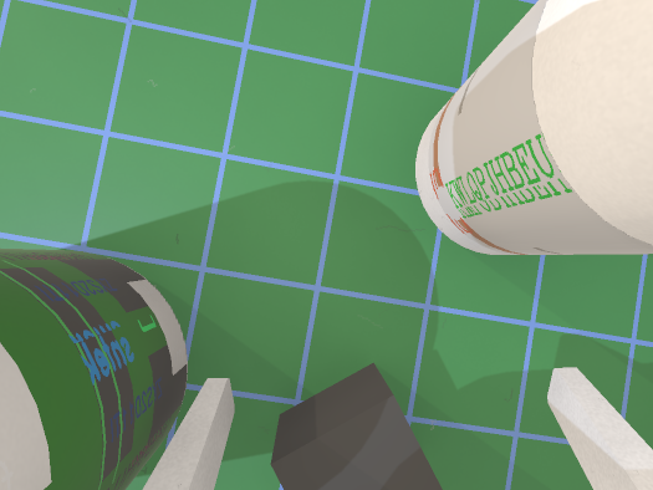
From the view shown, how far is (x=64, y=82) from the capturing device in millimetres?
130

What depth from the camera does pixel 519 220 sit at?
0.085 meters

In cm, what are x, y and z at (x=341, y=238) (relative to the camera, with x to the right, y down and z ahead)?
(0.5, -0.2, 13.2)

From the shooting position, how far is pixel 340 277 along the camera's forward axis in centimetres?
13.2

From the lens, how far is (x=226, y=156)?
13.2 centimetres

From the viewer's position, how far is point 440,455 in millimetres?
132

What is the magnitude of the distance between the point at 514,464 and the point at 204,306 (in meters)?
0.105

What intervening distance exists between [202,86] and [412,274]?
84mm

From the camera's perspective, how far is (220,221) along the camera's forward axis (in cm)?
13.1

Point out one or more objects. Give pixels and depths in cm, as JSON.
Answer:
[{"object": "bottle", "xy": [606, 113], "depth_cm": 5.0}, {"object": "block", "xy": [357, 464], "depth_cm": 10.0}]

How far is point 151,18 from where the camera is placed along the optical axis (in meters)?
0.132

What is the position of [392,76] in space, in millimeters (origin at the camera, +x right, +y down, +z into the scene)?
(20, -52, 134)

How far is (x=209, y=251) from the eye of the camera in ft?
0.429

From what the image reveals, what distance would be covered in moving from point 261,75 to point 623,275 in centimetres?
12.9
